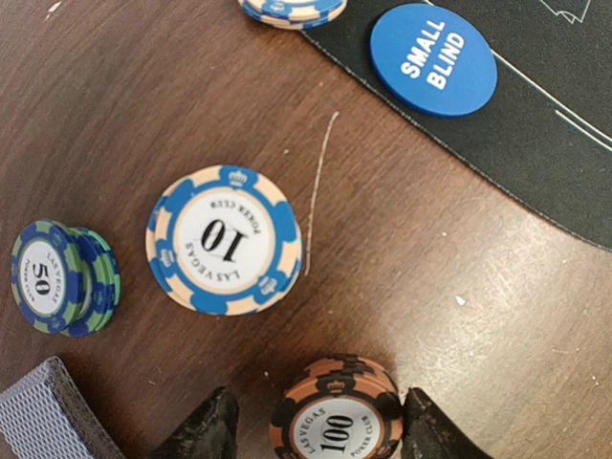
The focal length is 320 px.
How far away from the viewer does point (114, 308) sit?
9.8 cm

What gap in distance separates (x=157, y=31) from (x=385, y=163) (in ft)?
0.35

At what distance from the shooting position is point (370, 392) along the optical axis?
8.2cm

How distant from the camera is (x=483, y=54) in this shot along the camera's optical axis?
96 millimetres

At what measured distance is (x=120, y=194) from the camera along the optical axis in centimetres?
10.2

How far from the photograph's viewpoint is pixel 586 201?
0.332ft

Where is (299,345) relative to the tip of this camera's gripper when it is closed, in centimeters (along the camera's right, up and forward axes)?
(-0.6, 1.8, 1.0)

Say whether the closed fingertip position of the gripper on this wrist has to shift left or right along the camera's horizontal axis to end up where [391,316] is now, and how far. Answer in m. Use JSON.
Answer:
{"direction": "right", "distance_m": 0.024}

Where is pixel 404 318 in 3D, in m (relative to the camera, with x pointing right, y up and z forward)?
(0.030, -0.027, 0.103)

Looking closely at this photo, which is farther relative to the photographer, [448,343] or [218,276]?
[448,343]

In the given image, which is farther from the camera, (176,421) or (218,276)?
(176,421)

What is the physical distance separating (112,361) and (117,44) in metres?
0.13

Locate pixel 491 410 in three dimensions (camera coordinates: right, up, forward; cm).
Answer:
(7.1, -6.9, 10.3)

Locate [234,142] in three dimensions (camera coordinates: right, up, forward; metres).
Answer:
(-0.027, 0.032, 0.102)

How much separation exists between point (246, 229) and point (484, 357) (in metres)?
0.10

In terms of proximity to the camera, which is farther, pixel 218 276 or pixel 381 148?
pixel 381 148

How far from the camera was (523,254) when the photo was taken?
0.339 ft

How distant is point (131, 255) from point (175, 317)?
1.07 inches

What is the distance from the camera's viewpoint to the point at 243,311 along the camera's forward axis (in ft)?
0.27

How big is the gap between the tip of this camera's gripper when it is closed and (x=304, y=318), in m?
0.03

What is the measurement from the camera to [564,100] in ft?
0.33

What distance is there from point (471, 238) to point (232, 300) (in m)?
0.08

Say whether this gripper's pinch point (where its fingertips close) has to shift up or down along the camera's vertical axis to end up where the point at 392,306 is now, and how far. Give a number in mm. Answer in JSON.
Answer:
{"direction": "up", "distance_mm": 31}

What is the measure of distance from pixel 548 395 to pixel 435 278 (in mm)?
82

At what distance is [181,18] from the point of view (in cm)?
10.2
